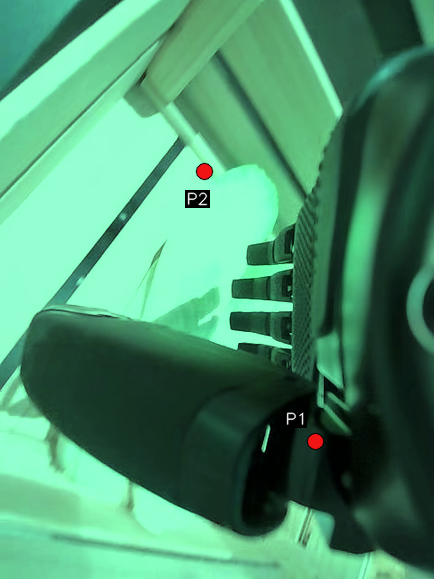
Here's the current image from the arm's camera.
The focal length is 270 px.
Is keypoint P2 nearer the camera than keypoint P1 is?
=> No
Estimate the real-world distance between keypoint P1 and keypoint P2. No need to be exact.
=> Approximately 13 inches
